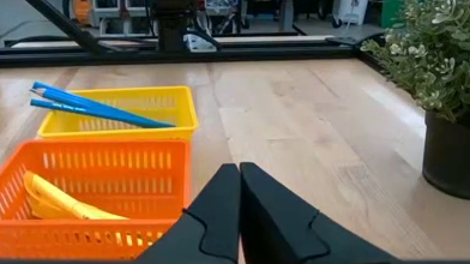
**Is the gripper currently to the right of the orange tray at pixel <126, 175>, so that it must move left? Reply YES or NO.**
YES

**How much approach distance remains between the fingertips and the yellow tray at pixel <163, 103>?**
around 337 millimetres

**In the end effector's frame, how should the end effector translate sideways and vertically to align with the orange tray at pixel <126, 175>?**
left: 77 millimetres, down: 124 millimetres

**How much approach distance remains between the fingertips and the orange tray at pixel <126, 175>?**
around 217 millimetres

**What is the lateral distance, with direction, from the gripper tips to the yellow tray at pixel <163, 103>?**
left: 53 millimetres

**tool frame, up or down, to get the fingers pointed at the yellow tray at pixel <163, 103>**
down

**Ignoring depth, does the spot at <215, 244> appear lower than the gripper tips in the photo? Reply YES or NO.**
YES

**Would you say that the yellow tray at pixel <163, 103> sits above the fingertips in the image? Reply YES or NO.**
YES

